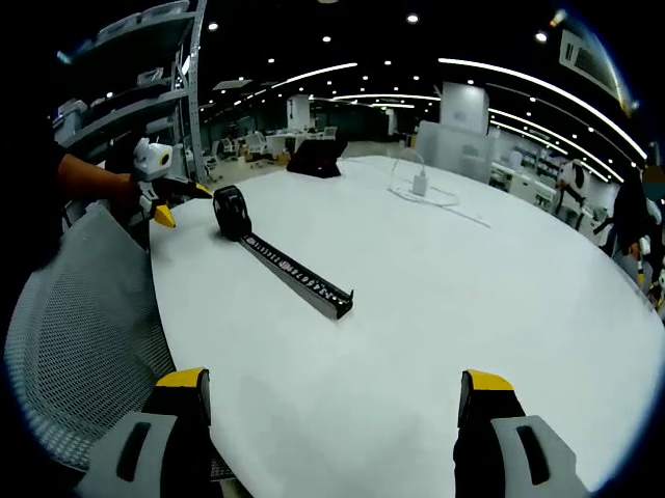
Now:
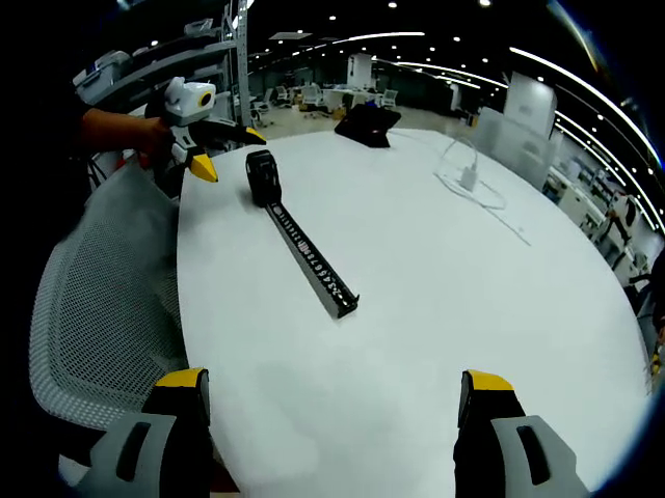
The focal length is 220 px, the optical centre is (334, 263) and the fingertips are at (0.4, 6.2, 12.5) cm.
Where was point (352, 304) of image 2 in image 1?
[348, 302]
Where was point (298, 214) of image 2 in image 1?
[272, 238]
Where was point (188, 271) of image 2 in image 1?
[168, 298]
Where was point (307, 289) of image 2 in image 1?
[296, 300]
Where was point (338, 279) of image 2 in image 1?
[327, 284]
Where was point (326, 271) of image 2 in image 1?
[314, 280]
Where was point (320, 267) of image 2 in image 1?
[307, 278]
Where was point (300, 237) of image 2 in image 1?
[280, 258]
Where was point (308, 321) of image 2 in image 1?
[302, 327]
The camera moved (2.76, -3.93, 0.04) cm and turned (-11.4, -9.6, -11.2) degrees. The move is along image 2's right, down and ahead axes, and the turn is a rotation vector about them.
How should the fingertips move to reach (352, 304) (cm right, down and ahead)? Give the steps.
In image 1: (348, 302)
Lens distortion: small
Corrected for the turn = (348, 302) rotated by (11.4, 9.6, 11.2) degrees = (381, 264)
Shift in y = 264 - 304 = -40 px
Pixels from centre = 264 - 263 = 1 px
Depth = (focal length * move down - pixels from centre * move ahead) / shift = (220 * (-3.93) - 1 * 0.04) / (-40) = (-864.6 - 0.04) / (-40) = -864.64 / (-40) = 21.6 cm
Right of the camera = (x - centre x) * depth / focal length = (352 - 334) * 21.6 / 220 = 1.8 cm
Down from the camera = (y - centre y) * depth / focal length = (304 - 263) * 21.6 / 220 = 4.0 cm
From the fingertips = (right, down, depth) - fingertips = (1.8, 4.0, 21.6) - (0.4, 6.2, 12.5) = (1.4, -2.2, 9.1) cm
If I closed now, would that point be between the fingertips? no
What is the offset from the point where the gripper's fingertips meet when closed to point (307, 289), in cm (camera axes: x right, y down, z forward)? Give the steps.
In image 1: (296, 300)
Lens distortion: small
Corrected for the turn = (296, 300) rotated by (11.4, 9.6, 11.2) degrees = (331, 252)
Shift in y = 252 - 289 = -37 px
Pixels from centre = 252 - 263 = -11 px
Depth = (focal length * move down - pixels from centre * move ahead) / shift = (220 * (-3.93) - (-11) * 0.04) / (-37) = (-864.6 - (-0.44)) / (-37) = -864.16 / (-37) = 23.4 cm
Right of the camera = (x - centre x) * depth / focal length = (307 - 334) * 23.4 / 220 = -2.9 cm
Down from the camera = (y - centre y) * depth / focal length = (289 - 263) * 23.4 / 220 = 2.8 cm
From the fingertips = (right, down, depth) - fingertips = (-2.9, 2.8, 23.4) - (0.4, 6.2, 12.5) = (-3.3, -3.4, 10.9) cm
If I closed now, would that point be between the fingertips? no
